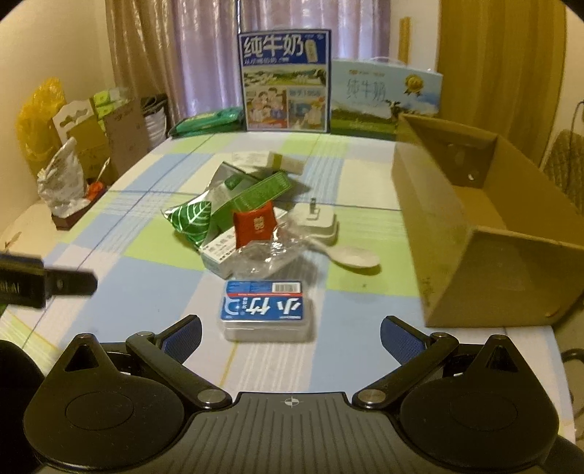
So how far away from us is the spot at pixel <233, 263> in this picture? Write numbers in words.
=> Thirty centimetres
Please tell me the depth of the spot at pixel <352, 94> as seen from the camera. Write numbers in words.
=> Fifty-seven centimetres
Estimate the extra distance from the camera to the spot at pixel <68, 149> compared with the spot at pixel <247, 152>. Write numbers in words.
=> Forty-one centimetres
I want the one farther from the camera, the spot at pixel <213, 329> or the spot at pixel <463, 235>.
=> The spot at pixel <213, 329>
